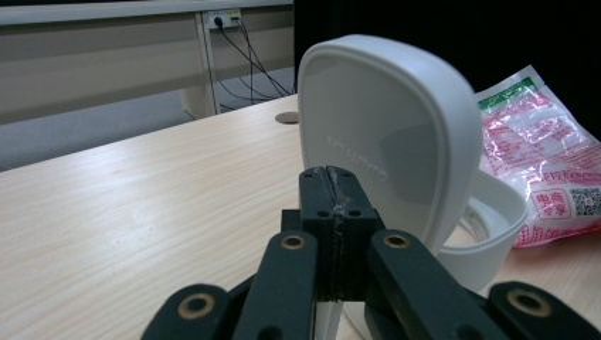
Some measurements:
Prompt: How much distance separates the camera from the spot at <172, 81>? Measure in m. Number only.
Response: 1.54

Prompt: Depth-wise, the spot at <34, 109> or the spot at <19, 180>: which comes first?
Response: spot at <19, 180>

Prompt: Estimate the distance between the camera and the spot at <29, 89>. Measure in m. Number only.
Response: 1.23

Prompt: For this image, determine the depth of the spot at <486, 224>. Measure in m. Number only.
Response: 0.16

Prompt: If you measured straight from the spot at <34, 109> to the spot at <172, 81> with a ruler, what would you get? Measure in m. Number only.
Response: 0.57

Prompt: The spot at <138, 116> or the spot at <323, 216>: which one is nearer the camera?
Response: spot at <323, 216>

Prompt: How far is the spot at <486, 224> located from the spot at <19, 180>? Measure in m. Number only.
Response: 0.45

